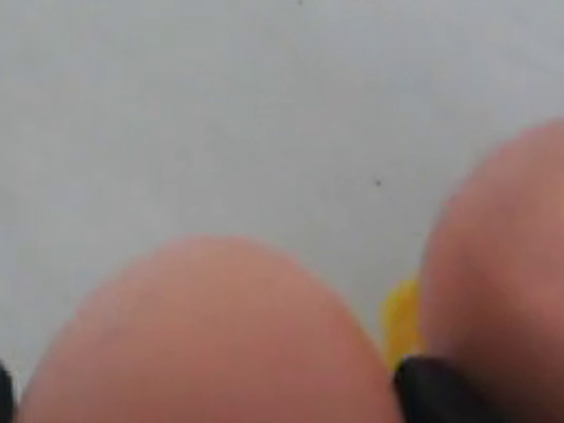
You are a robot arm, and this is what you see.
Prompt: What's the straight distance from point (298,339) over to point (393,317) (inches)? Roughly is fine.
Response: roughly 4 inches

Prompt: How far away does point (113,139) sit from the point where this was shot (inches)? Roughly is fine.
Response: roughly 9 inches

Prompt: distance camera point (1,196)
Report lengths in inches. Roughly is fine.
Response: roughly 9 inches

